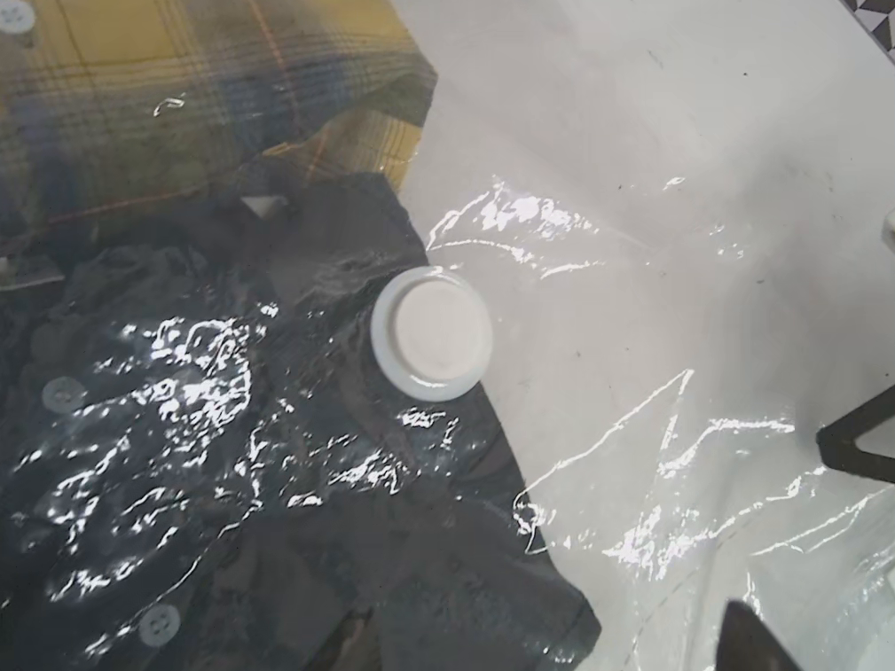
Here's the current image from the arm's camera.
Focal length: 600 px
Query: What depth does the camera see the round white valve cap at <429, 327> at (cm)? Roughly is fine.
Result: 27 centimetres
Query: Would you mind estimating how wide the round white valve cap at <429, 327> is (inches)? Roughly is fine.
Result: 2 inches
